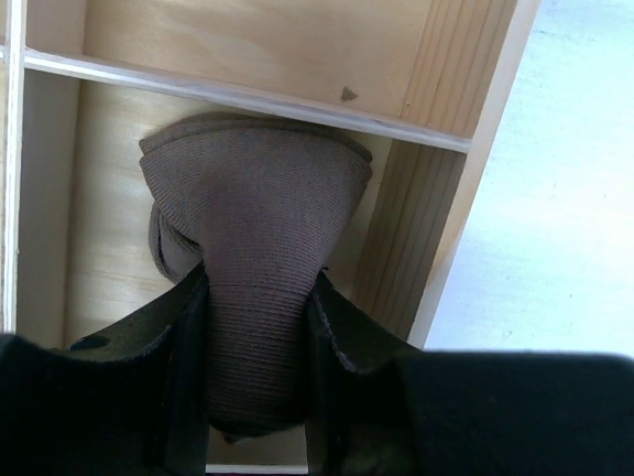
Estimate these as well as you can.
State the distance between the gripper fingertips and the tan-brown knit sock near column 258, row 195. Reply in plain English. The tan-brown knit sock near column 258, row 195 sits 1.4 inches from the gripper's fingertips.
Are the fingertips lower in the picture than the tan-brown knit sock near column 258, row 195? Yes.
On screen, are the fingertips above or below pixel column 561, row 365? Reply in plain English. In the picture, the fingertips are above pixel column 561, row 365.
